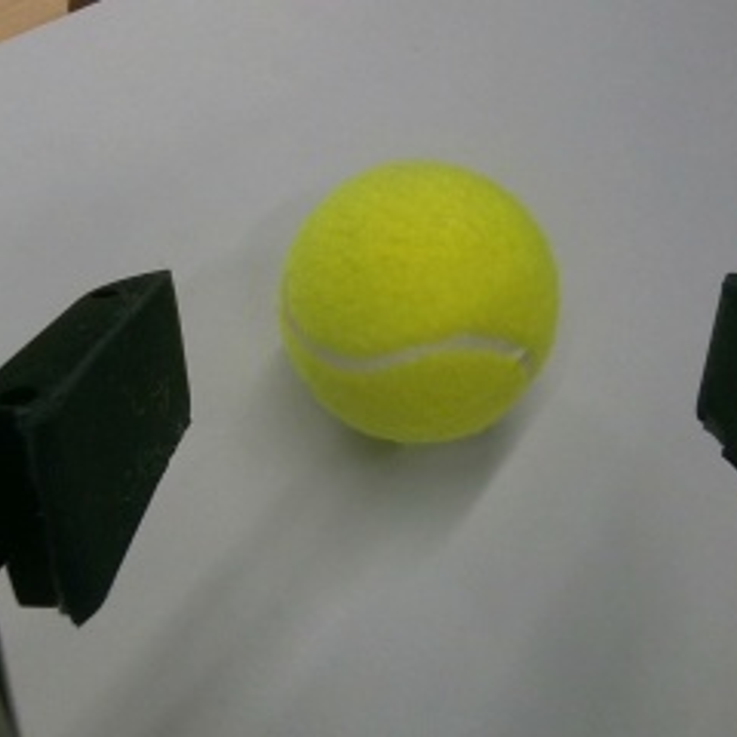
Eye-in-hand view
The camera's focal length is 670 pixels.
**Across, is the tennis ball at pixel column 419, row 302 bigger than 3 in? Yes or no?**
No

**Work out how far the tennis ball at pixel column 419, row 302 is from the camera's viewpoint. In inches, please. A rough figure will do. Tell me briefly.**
Maybe 5 in.

